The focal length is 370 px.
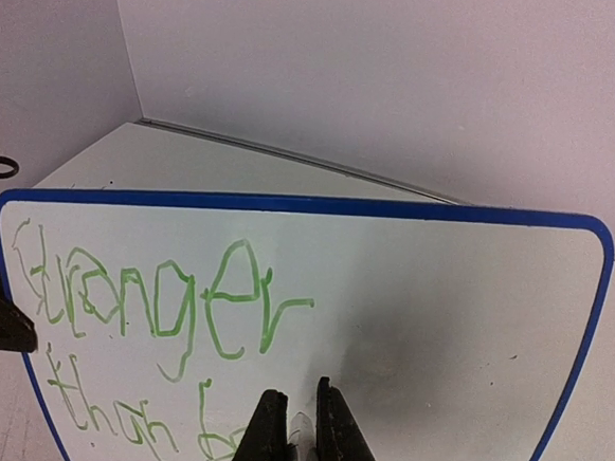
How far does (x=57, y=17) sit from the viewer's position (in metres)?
0.451

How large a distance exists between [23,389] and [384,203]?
0.369 meters

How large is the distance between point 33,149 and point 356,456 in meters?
0.689

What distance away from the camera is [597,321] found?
0.418 feet

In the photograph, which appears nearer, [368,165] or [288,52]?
[288,52]

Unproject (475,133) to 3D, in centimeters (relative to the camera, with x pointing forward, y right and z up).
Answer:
(41.2, 21.1, 12.0)

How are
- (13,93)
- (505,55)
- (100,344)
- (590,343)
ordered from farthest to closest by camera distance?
(13,93)
(505,55)
(100,344)
(590,343)

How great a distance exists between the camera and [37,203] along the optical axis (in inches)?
5.58

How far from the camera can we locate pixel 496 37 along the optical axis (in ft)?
1.063

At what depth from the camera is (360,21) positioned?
39.2 cm

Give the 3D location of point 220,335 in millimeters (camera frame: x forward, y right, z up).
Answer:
(146, -36, -44)

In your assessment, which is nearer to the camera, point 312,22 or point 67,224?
point 67,224

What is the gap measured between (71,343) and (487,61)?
0.454m

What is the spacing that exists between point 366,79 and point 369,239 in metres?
0.373

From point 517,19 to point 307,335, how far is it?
38.0 centimetres

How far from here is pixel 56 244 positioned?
145 mm

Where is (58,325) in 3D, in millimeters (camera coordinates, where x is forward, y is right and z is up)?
(157, -130, -51)

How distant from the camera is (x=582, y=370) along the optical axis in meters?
0.265

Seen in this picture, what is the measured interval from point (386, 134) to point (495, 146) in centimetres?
14.9

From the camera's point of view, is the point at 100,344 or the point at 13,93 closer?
the point at 100,344

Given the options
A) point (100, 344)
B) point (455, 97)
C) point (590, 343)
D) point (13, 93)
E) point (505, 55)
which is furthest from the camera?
point (13, 93)

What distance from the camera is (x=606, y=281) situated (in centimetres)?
12.3

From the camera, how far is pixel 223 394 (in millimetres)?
154
